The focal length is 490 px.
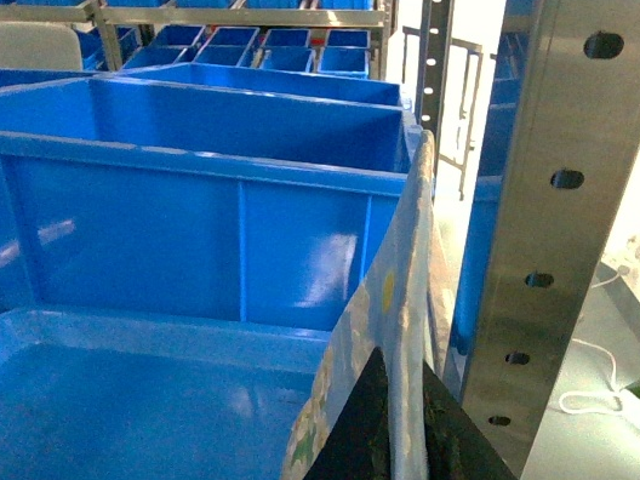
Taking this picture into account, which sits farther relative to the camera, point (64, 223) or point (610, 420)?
point (610, 420)

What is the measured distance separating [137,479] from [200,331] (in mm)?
131

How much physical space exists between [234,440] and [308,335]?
0.345 feet

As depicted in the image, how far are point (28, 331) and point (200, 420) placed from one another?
7.38 inches

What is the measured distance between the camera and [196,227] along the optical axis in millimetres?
396

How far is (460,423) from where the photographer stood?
0.073 metres

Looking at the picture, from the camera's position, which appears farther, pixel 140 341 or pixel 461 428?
pixel 140 341

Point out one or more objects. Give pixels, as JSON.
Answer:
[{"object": "flowered bag wall", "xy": [381, 300]}]

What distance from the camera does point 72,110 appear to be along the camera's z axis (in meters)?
0.671

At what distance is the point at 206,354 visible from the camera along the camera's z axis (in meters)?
0.424

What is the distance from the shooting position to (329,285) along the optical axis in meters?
0.403

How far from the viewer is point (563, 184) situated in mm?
185

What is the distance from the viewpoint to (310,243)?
0.388 metres

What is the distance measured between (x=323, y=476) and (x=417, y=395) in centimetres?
2.3

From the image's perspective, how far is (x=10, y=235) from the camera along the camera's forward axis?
42.5 centimetres

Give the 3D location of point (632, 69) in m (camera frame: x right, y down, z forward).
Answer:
(0.107, -0.059, 0.160)

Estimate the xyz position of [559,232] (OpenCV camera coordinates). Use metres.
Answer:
(0.099, -0.003, 0.195)

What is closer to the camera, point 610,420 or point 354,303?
point 354,303
